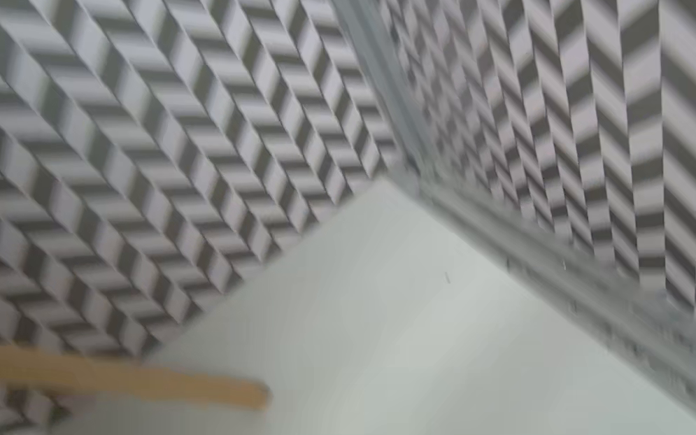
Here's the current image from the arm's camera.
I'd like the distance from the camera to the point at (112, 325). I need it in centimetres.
51.8 cm

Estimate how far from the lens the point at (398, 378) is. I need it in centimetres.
32.8 cm

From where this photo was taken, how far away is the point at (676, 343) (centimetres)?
27.2 cm

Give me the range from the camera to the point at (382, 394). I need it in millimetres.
324 mm

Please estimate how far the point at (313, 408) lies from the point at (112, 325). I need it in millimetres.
265 mm

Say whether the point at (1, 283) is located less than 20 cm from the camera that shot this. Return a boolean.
false

